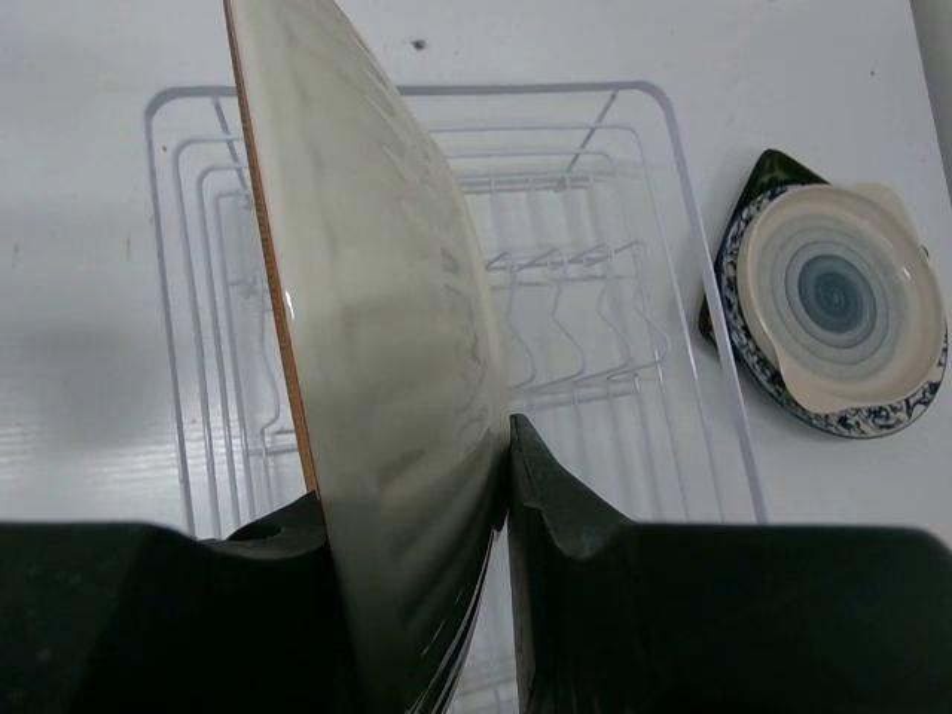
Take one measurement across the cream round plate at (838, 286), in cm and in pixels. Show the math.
Physical span ≈ 18.6 cm
Edges: (798, 189), (881, 404)
Span in the image = √((881 − 798)² + (404 − 189)²) = 230 px
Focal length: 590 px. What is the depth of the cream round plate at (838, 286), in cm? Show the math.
Distance = focal length × physical span / span in the image = 590 × 18.6 / 230 = 47.7 cm
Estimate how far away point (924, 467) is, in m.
0.512
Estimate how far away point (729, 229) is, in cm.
46.6
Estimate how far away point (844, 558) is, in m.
0.032
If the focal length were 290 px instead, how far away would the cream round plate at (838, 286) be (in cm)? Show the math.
Distance = focal length × physical span / span in the image = 290 × 18.6 / 230 = 23.5 cm
